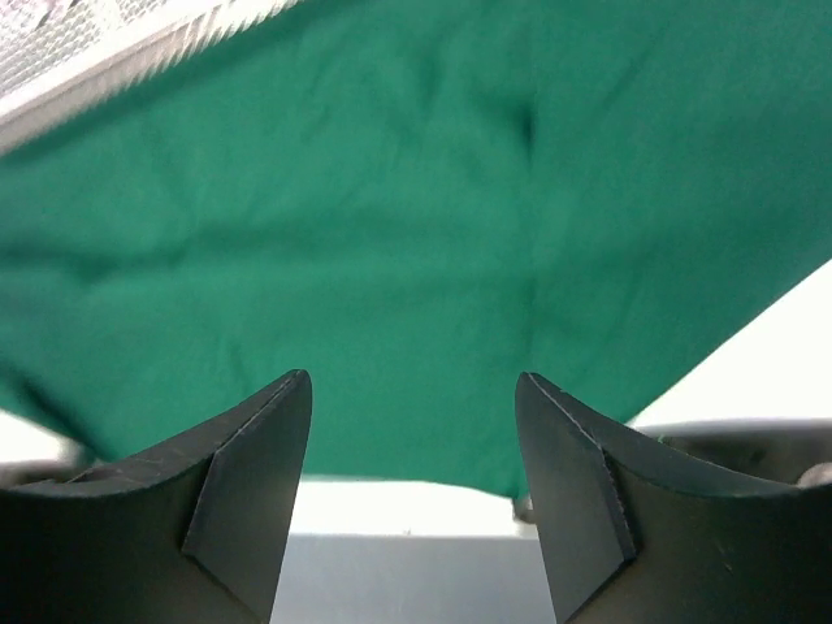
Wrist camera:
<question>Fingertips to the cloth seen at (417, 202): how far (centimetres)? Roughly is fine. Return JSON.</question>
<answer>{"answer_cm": 16}</answer>
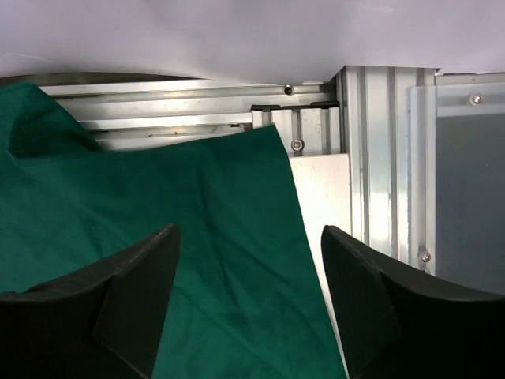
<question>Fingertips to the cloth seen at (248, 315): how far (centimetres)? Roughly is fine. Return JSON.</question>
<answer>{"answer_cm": 19}</answer>
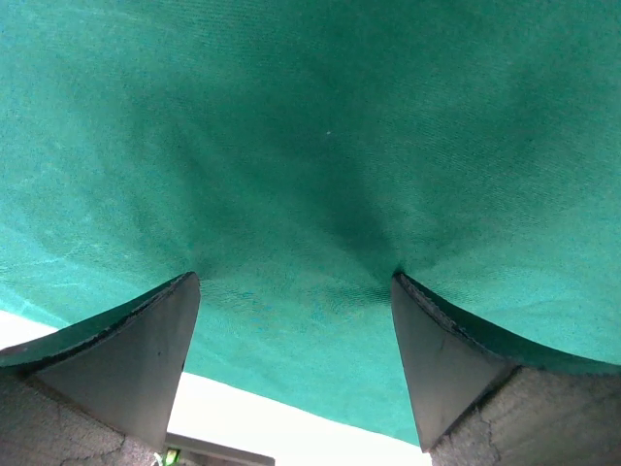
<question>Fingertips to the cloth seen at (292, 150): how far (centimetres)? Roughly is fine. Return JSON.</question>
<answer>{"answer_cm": 6}</answer>
